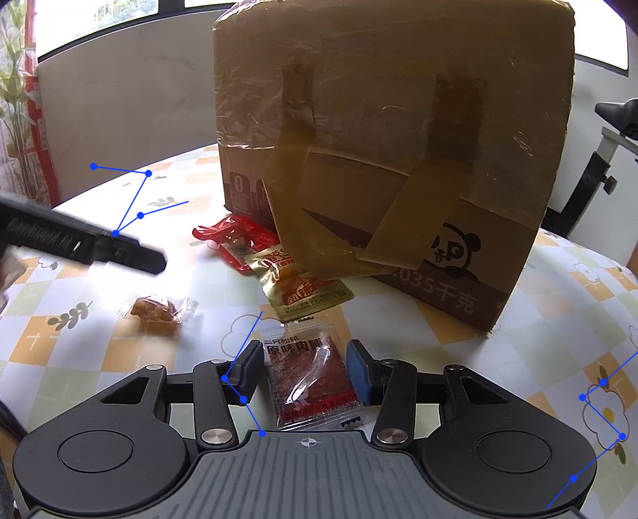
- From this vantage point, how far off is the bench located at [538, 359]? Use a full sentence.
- The z-distance from the camera to the bench located at [538, 359] is 16.1 centimeters.
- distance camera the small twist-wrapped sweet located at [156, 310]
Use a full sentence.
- Along the camera's viewing axis, the small twist-wrapped sweet located at [156, 310] is 18.6 centimeters out.
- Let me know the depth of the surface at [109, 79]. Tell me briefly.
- The depth of the surface at [109, 79] is 76.6 centimeters.
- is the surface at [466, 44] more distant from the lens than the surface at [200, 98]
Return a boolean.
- false
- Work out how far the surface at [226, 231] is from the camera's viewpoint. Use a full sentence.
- The distance between the lens and the surface at [226, 231] is 27.3 centimeters.
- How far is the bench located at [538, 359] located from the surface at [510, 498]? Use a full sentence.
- The distance separating the bench located at [538, 359] and the surface at [510, 498] is roughly 18.2 centimeters.
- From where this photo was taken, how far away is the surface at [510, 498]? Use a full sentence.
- The surface at [510, 498] has a depth from the camera of 3.3 centimeters.
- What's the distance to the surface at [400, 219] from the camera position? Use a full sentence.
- The distance between the camera and the surface at [400, 219] comes out to 16.3 centimeters.
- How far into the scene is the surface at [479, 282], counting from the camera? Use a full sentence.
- The surface at [479, 282] lies at roughly 17.0 centimeters from the camera.
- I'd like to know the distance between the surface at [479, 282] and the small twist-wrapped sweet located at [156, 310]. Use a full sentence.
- The small twist-wrapped sweet located at [156, 310] lies at a distance from the surface at [479, 282] of about 21.4 centimeters.
